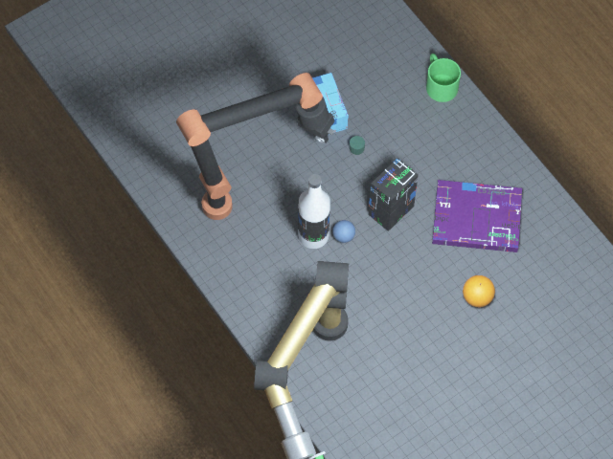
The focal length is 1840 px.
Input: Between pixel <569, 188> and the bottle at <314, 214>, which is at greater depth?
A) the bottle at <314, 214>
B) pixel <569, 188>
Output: B
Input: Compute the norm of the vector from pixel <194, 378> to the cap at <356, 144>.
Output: 3 ft
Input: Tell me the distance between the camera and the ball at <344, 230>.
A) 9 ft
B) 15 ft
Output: B
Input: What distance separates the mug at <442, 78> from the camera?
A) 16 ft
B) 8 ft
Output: A
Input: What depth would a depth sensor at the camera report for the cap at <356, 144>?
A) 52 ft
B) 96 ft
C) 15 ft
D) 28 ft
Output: C
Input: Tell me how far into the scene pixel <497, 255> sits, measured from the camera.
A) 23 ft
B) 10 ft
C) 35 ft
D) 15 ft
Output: D
